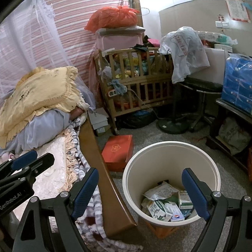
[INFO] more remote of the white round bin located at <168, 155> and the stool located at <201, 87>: the stool
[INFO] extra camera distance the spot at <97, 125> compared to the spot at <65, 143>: 30.3 inches
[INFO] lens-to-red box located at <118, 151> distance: 35.1 inches
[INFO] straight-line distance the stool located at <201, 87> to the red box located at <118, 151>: 33.8 inches
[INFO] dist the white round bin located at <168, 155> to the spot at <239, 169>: 31.2 inches
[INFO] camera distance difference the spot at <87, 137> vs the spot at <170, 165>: 3.3 inches
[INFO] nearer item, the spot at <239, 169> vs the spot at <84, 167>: the spot at <84, 167>
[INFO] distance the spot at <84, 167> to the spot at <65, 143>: 7.1 inches
